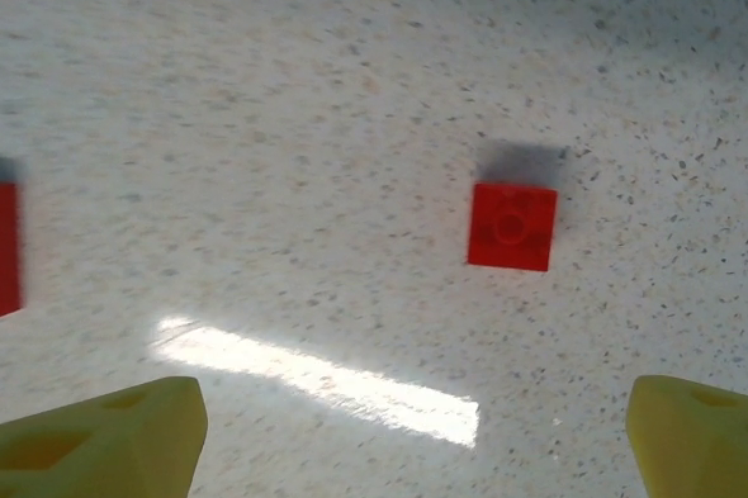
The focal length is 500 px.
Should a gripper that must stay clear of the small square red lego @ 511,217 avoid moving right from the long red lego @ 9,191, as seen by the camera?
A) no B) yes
B
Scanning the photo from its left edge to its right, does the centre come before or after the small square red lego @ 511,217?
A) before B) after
A
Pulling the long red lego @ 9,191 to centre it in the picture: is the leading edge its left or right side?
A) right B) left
A
